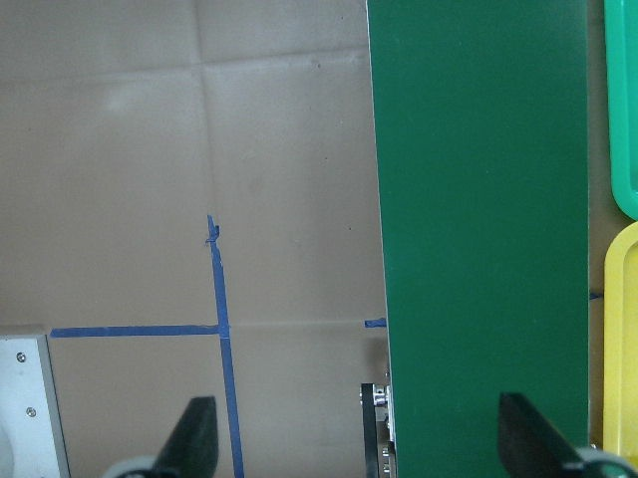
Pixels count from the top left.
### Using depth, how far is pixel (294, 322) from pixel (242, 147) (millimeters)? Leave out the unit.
171

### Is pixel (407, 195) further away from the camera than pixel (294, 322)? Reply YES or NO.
NO.

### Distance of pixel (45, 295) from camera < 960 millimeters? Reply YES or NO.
YES.

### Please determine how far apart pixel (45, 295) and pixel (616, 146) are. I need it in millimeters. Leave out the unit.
540

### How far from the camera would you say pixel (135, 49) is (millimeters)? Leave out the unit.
421

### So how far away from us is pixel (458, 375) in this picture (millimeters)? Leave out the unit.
356

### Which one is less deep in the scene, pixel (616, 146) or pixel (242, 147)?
pixel (616, 146)

